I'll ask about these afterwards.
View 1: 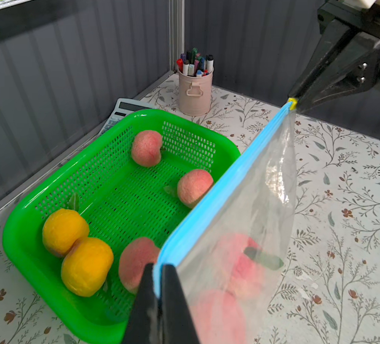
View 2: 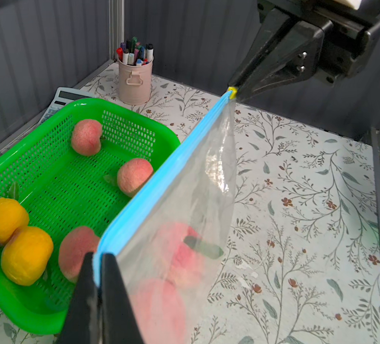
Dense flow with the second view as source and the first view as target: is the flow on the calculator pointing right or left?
right
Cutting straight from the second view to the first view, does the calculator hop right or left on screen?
right
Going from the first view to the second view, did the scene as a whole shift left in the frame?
yes
